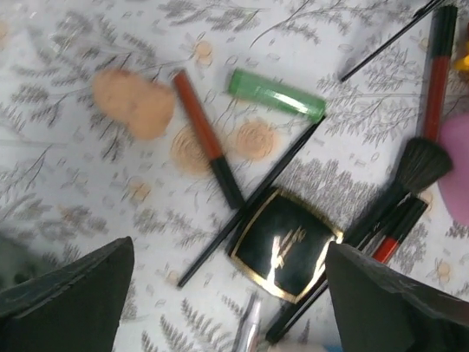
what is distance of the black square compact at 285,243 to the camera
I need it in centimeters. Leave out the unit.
26

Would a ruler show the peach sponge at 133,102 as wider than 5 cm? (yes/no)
No.

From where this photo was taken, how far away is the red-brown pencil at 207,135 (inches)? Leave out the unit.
10

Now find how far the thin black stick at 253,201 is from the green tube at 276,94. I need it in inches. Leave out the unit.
3

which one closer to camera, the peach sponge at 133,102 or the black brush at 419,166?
peach sponge

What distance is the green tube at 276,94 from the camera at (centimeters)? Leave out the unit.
26

